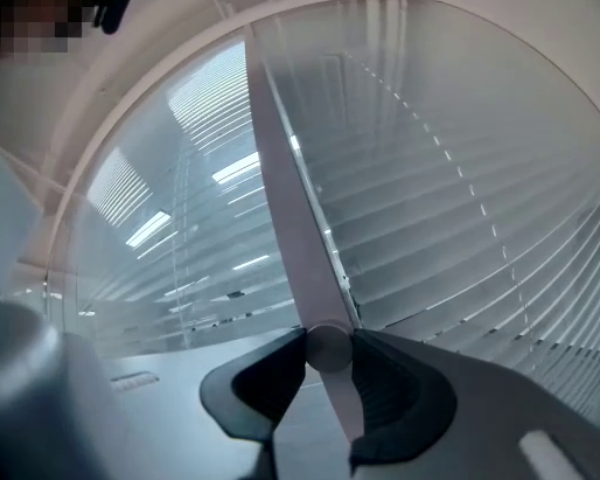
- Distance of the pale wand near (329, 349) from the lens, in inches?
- 3.8 in
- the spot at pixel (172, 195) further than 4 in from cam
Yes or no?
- yes
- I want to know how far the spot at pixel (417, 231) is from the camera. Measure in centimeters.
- 13.1 cm
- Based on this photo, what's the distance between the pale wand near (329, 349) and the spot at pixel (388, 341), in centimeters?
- 3.9 cm
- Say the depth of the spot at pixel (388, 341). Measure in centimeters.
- 7.4 cm
